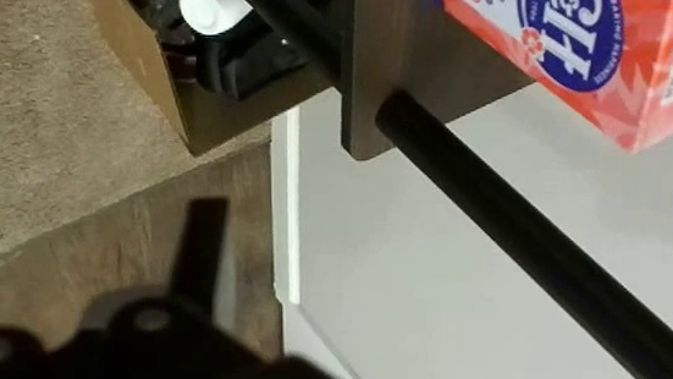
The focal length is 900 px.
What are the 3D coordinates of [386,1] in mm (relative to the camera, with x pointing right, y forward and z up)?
(28, 498, 105)

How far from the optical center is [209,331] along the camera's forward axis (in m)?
0.11

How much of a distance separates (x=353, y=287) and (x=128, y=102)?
0.55 m

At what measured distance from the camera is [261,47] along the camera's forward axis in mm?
1133

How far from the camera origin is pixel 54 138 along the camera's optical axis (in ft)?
4.48

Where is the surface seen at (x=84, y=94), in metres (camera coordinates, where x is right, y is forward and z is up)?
(-0.383, 1.347, 0.144)

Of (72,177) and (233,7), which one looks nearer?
(233,7)

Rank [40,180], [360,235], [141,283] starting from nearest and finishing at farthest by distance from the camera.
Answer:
[40,180] → [360,235] → [141,283]

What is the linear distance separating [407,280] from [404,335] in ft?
0.43

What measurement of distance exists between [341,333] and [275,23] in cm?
123.6

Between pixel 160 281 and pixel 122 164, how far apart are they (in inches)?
13.20

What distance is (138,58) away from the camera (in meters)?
1.13

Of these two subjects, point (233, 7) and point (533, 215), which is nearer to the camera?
point (533, 215)

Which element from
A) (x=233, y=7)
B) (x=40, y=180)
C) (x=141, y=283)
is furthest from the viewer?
(x=141, y=283)

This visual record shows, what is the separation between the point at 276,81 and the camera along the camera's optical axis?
121.5cm

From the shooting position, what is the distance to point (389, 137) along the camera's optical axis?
0.55 metres

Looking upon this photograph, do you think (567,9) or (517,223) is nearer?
(567,9)

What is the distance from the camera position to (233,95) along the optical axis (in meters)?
1.14

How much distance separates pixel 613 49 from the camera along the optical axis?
1.240 feet

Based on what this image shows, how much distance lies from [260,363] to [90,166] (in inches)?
55.20

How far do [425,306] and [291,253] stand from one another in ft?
1.48

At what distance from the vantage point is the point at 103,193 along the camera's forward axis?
150.1 cm

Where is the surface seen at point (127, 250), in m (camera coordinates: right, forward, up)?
(-0.381, 1.628, -0.109)
